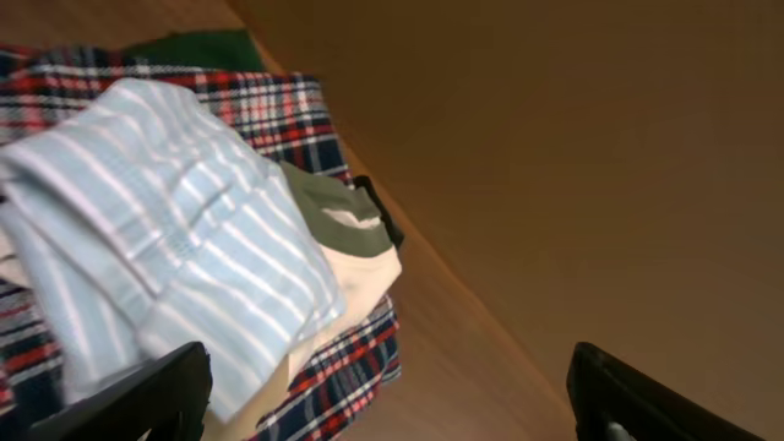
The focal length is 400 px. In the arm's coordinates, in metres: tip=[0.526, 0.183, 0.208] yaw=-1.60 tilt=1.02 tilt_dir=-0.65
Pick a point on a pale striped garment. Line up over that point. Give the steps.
Pale striped garment: pixel (169, 252)
Where the gripper would land: (233, 354)
Gap right in the image ≈ -0.027 m
Gap up in the image ≈ 0.038 m
Image right, in the arm's axes = (cos(yaw), sin(yaw)) = (cos(-1.60), sin(-1.60)) = (-0.029, -1.000)
Image up, in the arm's axes = (-sin(yaw), cos(yaw)) = (1.000, -0.029)
Move = gap right × image right + gap up × image up = -0.027 × (-0.029, -1.000) + 0.038 × (1.000, -0.029) = (0.039, 0.026) m
Goal = tip + move = (0.526, 0.183) + (0.039, 0.026) = (0.565, 0.209) m
Distance to move = √(0.039² + 0.026²) = 0.047 m
Lined up before moving (within 0.02 m)? 0.047 ≥ 0.02, so no
